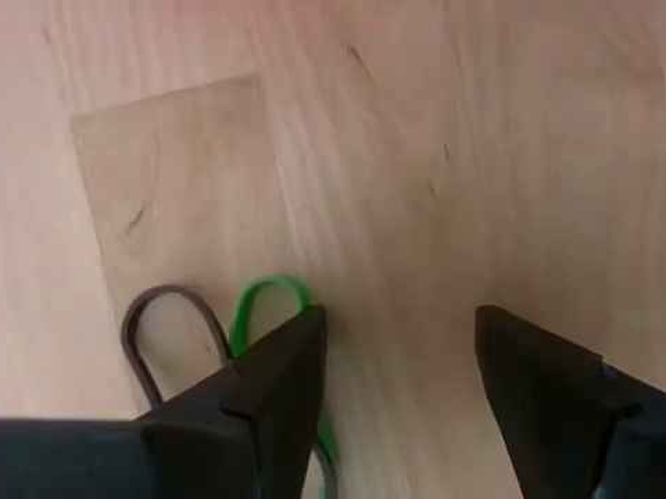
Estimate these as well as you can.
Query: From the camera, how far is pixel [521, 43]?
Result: 9.7 centimetres, roughly.
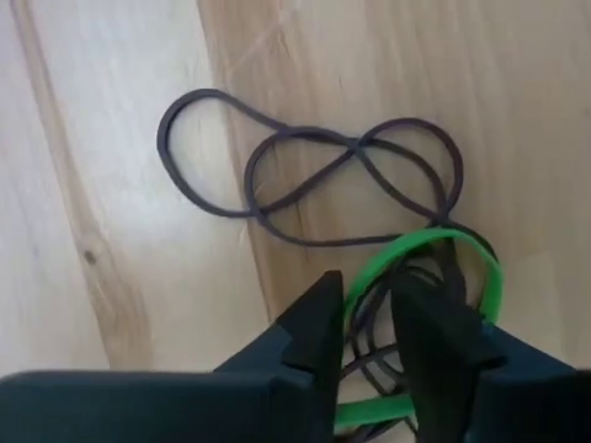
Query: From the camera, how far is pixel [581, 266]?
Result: 12.4 centimetres, roughly.
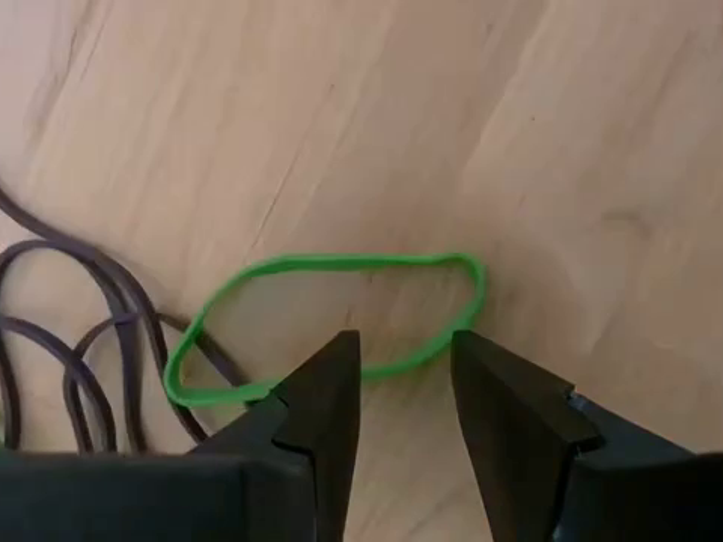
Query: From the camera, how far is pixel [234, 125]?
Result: 11.4 centimetres, roughly.
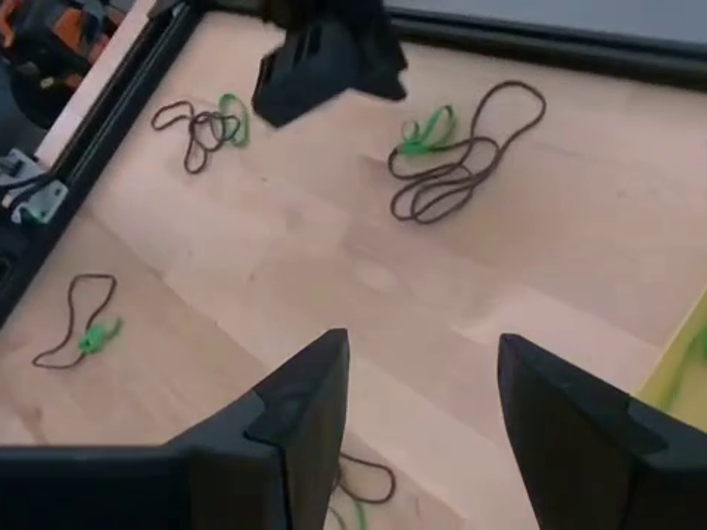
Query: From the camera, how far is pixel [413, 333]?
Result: 32.6 centimetres, roughly.
